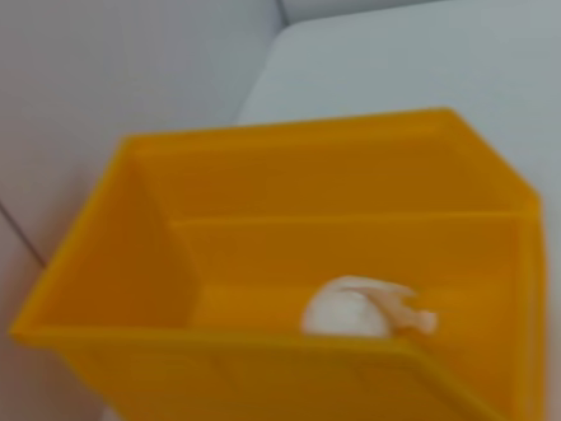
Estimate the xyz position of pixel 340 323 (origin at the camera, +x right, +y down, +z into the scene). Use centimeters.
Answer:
(2.9, 5.5, 37.8)

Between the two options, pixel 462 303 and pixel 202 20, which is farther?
pixel 202 20

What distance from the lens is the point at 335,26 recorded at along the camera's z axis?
0.665 metres

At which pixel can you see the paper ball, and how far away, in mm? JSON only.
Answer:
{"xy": [361, 307], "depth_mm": 385}

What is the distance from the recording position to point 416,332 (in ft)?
1.343

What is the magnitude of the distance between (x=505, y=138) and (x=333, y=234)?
0.156m

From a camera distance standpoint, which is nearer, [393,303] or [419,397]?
[419,397]

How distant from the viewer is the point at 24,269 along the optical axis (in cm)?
39.2

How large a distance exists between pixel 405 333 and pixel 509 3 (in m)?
0.323

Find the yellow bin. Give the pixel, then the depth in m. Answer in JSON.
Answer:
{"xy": [242, 403], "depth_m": 0.341}

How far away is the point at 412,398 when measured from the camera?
0.972 ft

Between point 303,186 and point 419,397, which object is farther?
point 303,186

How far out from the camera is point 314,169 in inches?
15.51

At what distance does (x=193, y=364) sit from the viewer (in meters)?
0.322

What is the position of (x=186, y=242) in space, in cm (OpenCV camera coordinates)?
(-5.5, 1.9, 45.1)

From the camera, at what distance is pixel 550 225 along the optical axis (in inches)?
17.50

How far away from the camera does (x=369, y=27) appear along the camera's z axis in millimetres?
647

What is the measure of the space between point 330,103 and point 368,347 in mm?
337

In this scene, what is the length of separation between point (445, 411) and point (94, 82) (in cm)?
27.6
